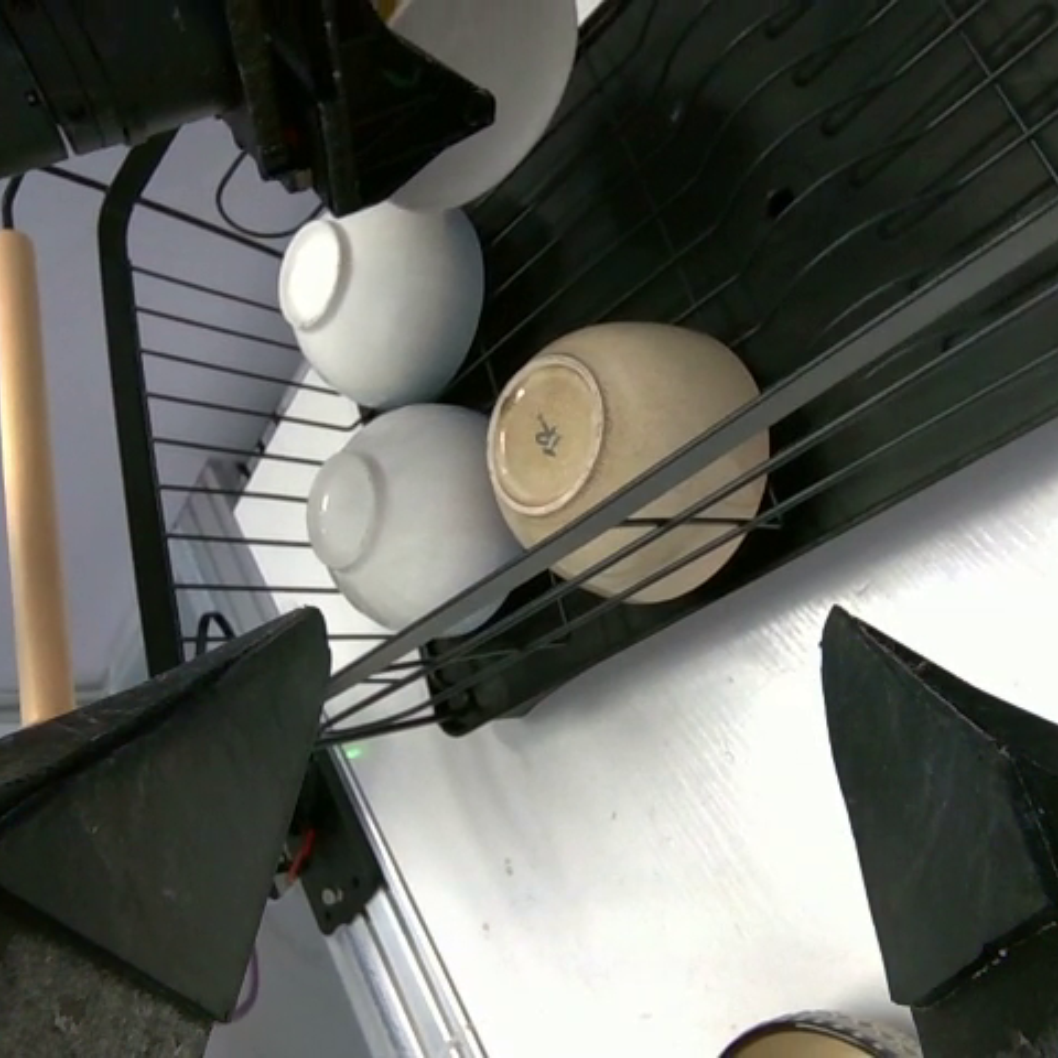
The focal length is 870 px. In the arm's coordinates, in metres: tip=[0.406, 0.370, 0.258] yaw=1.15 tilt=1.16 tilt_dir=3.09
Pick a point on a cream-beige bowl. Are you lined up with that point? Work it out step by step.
Cream-beige bowl: pixel (611, 397)
Going straight down, the gripper lands at: (993, 647)
Error right in the image ≈ -0.088 m
Error up in the image ≈ 0.087 m
Image right, in the arm's axes = (cos(yaw), sin(yaw)) = (cos(1.15), sin(1.15)) = (0.408, 0.913)
Image up, in the arm's axes = (-sin(yaw), cos(yaw)) = (-0.913, 0.408)
Move = error right × image right + error up × image up = -0.088 × (0.408, 0.913) + 0.087 × (-0.913, 0.408) = (-0.115, -0.045) m
Goal = tip + move = (0.406, 0.370) + (-0.115, -0.045) = (0.291, 0.325) m
Length of the move = √((-0.115)² + (-0.045)²) = 0.123 m
Lined up (within 0.02 m)? 0.123 ≥ 0.02, so no
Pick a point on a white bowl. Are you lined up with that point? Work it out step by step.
White bowl: pixel (380, 285)
Going straight down, the gripper lands at: (993, 647)
Error right in the image ≈ -0.238 m
Error up in the image ≈ 0.174 m
Image right, in the arm's axes = (cos(yaw), sin(yaw)) = (cos(1.15), sin(1.15)) = (0.408, 0.913)
Image up, in the arm's axes = (-sin(yaw), cos(yaw)) = (-0.913, 0.408)
Move = error right × image right + error up × image up = -0.238 × (0.408, 0.913) + 0.174 × (-0.913, 0.408) = (-0.256, -0.146) m
Goal = tip + move = (0.406, 0.370) + (-0.256, -0.146) = (0.150, 0.224) m
Length of the move = √((-0.256)² + (-0.146)²) = 0.295 m
Lined up (within 0.02 m)? 0.295 ≥ 0.02, so no
